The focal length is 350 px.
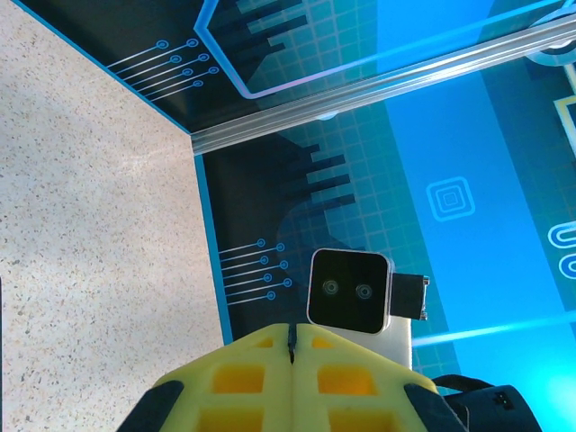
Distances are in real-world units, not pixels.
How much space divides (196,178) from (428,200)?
465mm

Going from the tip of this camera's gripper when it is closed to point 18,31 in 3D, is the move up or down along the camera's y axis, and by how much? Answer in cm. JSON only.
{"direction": "up", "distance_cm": 23.1}

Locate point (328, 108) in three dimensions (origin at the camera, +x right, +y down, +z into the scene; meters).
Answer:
(0.085, -0.223, 0.729)

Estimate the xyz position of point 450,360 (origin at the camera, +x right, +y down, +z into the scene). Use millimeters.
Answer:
(289, 257, 617)

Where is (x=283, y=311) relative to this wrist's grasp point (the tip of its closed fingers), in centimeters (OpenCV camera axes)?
(-0.9, 16.0, 61.3)

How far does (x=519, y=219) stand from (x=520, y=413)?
0.521 m

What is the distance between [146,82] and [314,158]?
0.349m

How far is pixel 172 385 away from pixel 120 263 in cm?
41.9

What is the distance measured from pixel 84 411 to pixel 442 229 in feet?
1.987

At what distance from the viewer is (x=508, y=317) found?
0.603 meters

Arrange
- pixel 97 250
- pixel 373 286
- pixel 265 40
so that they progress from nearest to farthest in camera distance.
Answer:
pixel 373 286 → pixel 97 250 → pixel 265 40

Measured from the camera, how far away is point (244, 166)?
778mm

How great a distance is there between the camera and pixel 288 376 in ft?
0.213

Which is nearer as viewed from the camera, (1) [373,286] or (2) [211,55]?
(1) [373,286]

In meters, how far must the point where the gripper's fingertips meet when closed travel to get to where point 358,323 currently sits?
0.096

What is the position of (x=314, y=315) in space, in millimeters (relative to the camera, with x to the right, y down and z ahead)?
(14, 54, 188)

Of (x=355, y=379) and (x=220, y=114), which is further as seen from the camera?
(x=220, y=114)

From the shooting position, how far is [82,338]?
1.156 ft

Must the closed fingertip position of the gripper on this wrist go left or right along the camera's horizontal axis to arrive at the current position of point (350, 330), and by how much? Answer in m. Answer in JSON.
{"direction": "right", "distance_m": 0.031}

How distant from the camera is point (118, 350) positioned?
0.395m

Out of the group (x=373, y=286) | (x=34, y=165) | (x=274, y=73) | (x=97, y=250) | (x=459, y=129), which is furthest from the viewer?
(x=459, y=129)

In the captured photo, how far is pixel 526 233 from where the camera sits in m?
0.617

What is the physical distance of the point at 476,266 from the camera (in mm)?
630

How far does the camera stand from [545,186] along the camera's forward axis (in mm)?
621

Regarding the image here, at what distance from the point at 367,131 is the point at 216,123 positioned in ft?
1.060

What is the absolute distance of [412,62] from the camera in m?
0.688

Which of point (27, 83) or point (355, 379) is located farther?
point (27, 83)
